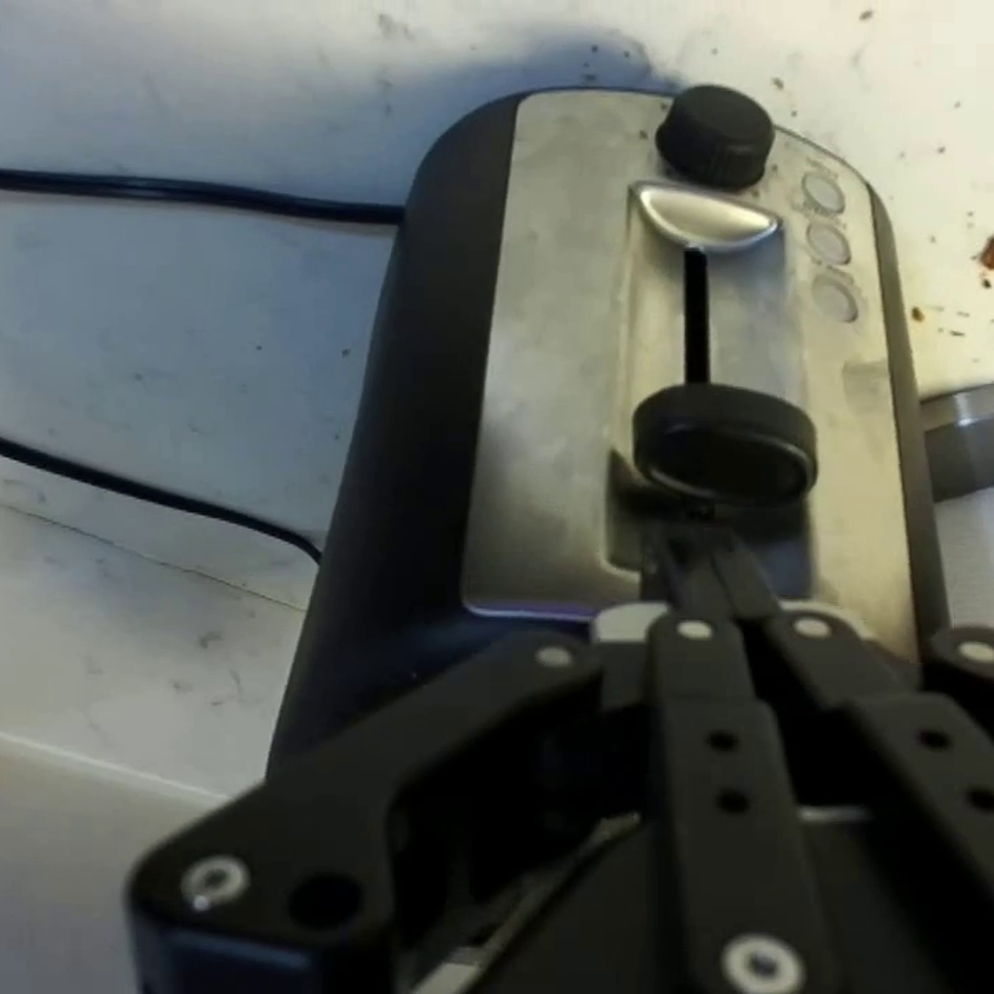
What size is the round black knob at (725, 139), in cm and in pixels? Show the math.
Physical size ~ 2.6 cm
Opposite edges: (665, 119), (768, 153)
Size in the image = sqrt((768 - 665)**2 + (153 - 119)**2) = 108 px
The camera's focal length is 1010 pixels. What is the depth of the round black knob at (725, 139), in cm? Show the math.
Distance from the camera = focal length * physical size / size in the image = 1010 * 2.6 / 108 = 24.3 cm
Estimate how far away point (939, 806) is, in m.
0.091
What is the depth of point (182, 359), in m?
0.389
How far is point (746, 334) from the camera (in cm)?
22.2
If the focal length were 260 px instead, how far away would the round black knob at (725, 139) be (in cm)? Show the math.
Distance from the camera = focal length * physical size / size in the image = 260 * 2.6 / 108 = 6.3 cm
